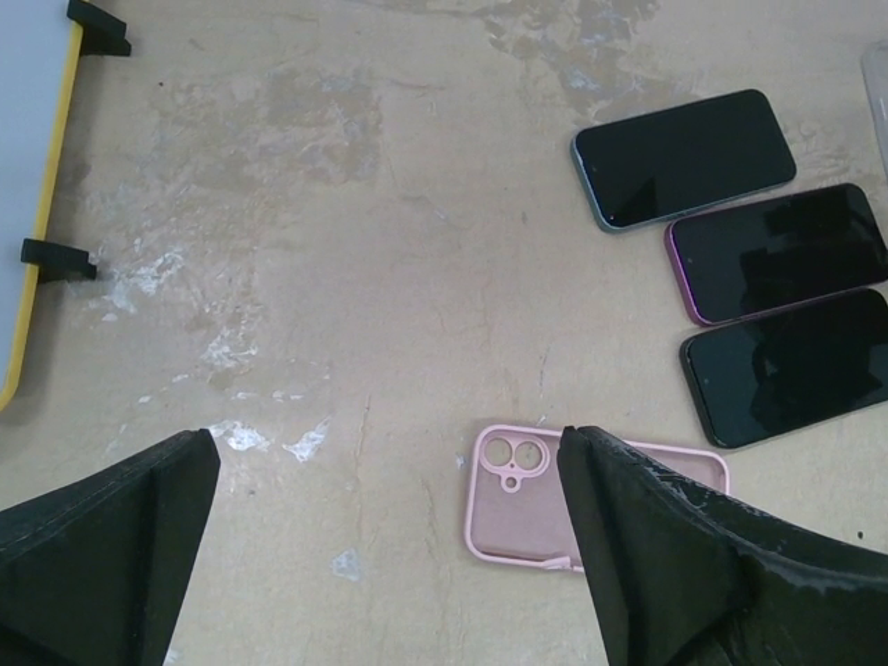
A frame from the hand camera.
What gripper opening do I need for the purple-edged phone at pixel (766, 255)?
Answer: 70 millimetres
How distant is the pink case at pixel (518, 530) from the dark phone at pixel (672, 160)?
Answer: 252 millimetres
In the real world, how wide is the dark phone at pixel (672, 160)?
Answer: 70 millimetres
